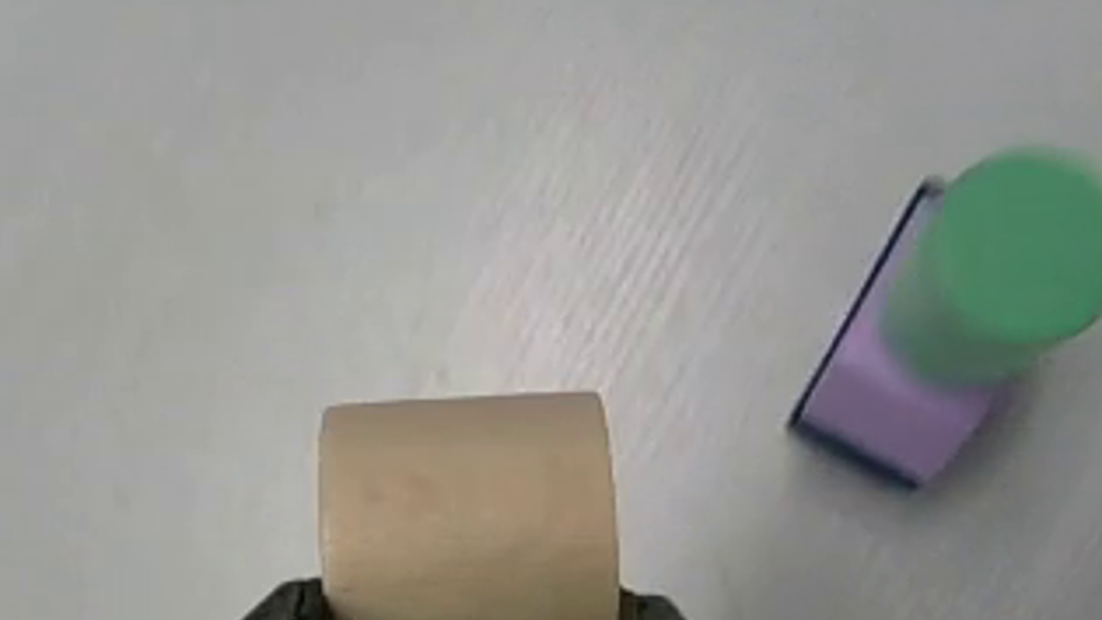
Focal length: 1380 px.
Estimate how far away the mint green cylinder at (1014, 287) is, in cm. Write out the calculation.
Real size ≈ 2.8 cm
Opposite edges: (948, 187), (1053, 345)
Size in pixels = √((1053 − 948)² + (345 − 187)²) = 190 px
Distance from the camera = focal length × real size / size in pixels = 1380 × 2.8 / 190 = 20.3 cm
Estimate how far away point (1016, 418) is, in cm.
32.2
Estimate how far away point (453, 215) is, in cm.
34.3
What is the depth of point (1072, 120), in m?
0.324
